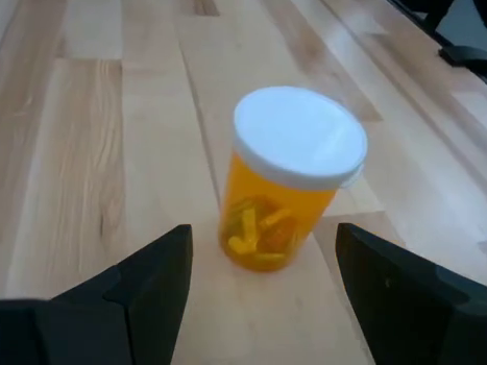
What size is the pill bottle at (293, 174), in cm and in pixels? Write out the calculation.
Physical size ≈ 7.3 cm
Edges: (282, 266), (305, 89)
Size in the image = √((305 - 282)² + (266 - 89)²) = 178 px
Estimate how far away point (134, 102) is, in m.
0.209
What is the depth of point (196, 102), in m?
0.219
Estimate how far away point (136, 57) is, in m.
0.242
